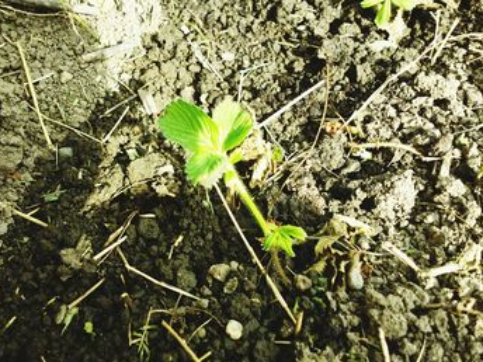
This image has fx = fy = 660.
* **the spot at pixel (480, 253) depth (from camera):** 45.7 cm
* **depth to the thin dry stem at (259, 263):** 44.7 cm
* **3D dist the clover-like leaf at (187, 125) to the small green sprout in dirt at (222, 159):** 3.2 cm
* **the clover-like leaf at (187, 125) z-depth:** 42.8 cm
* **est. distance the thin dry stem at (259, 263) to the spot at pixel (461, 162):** 17.4 cm
